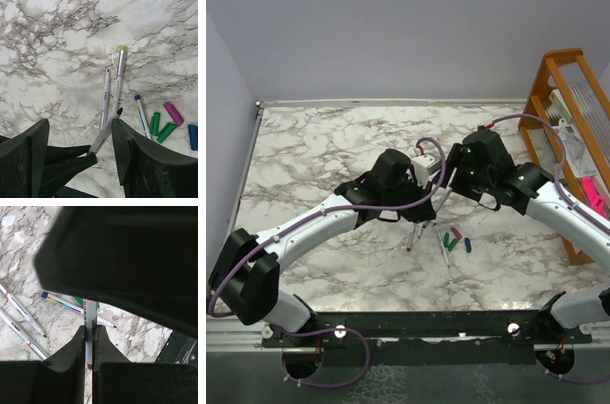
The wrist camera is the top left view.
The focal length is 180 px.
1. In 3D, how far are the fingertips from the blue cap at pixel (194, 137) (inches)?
approximately 8.6 inches
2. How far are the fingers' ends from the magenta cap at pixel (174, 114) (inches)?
approximately 7.8 inches
